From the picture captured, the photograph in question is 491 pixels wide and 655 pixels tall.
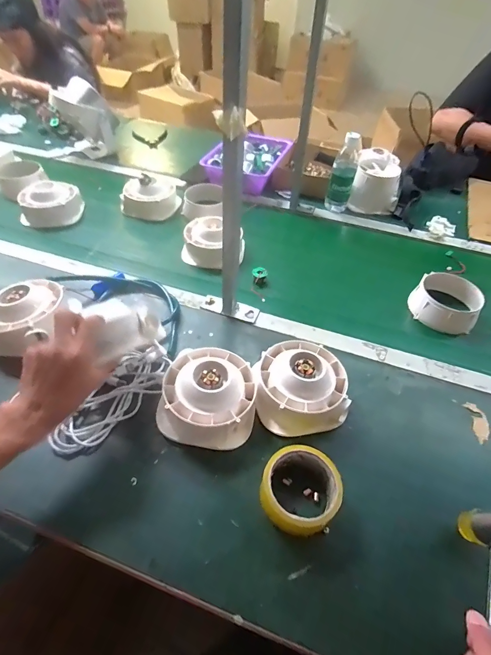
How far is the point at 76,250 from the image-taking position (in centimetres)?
79.1

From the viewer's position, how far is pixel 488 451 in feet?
1.629

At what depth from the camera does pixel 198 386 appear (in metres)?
0.469

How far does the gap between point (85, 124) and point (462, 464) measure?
1.260m

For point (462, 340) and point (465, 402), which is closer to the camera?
point (465, 402)

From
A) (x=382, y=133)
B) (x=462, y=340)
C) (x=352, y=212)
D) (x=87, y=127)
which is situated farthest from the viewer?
(x=382, y=133)

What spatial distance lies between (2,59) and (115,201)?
4.429ft

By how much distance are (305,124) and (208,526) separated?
79.7 centimetres

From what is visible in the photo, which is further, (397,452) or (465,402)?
(465,402)

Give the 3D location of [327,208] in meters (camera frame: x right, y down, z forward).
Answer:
(0.225, -0.323, 0.954)

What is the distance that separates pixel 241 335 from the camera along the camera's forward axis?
2.050ft

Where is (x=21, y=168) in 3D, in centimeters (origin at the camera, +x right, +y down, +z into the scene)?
(-60.4, -42.7, 94.1)

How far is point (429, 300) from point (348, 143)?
42.2cm

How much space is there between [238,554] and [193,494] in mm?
83

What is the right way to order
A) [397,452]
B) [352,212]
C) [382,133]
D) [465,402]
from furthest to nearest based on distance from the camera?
[382,133] → [352,212] → [465,402] → [397,452]

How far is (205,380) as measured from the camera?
472 millimetres

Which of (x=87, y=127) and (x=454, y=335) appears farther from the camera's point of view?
(x=87, y=127)

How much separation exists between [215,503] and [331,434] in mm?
190

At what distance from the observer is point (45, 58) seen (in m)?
1.500

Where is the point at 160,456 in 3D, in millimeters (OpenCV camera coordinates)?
(-113, 170, 464)

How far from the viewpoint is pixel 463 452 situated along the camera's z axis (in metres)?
0.496

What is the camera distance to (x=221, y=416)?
45.9cm

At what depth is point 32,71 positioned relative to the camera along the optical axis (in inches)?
62.80
